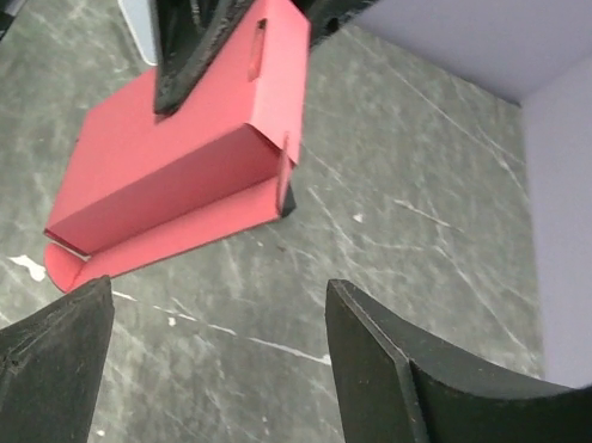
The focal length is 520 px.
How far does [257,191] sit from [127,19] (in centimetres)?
47.7

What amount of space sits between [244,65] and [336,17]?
69mm

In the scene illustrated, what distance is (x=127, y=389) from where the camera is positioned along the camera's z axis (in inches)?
16.70

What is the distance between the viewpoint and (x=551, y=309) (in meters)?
0.69

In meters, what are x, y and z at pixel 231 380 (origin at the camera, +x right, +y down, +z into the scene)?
(-0.060, 0.146, 0.469)

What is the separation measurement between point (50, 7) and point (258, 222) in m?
0.52

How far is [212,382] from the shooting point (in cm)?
46.1

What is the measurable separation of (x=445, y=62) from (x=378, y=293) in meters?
0.45

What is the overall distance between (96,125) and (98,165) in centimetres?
3.6

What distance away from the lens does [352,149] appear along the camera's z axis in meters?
0.67

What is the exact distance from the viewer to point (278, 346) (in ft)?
1.66

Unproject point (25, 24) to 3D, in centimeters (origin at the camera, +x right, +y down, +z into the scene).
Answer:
(-29.1, -21.3, 53.0)

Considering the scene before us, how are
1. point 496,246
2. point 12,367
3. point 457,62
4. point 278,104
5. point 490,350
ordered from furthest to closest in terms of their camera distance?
point 457,62
point 496,246
point 490,350
point 278,104
point 12,367

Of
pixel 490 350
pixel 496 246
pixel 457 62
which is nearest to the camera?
pixel 490 350

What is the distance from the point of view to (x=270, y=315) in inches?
20.33

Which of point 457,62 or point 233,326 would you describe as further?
point 457,62

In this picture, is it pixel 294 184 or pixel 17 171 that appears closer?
pixel 17 171

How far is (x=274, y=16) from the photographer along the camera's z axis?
20.6 centimetres

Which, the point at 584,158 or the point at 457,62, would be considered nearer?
the point at 584,158

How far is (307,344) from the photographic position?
52.1 centimetres

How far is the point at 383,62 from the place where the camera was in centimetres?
77.1

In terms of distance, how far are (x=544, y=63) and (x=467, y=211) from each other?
11.90 inches

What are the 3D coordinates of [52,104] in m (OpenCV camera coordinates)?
(-0.249, -0.120, 0.505)
